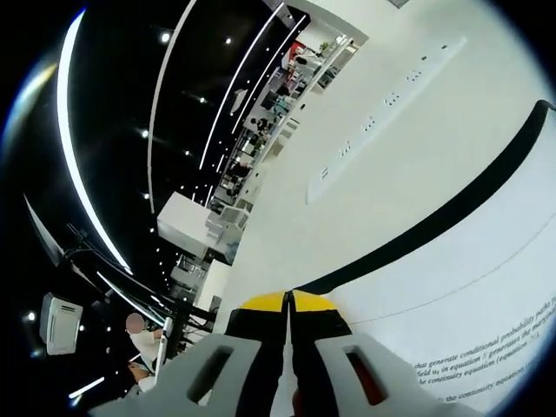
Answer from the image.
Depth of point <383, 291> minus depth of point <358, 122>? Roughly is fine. -5 inches.
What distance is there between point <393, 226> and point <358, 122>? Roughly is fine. 6 inches.
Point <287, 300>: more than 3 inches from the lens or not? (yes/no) Yes.
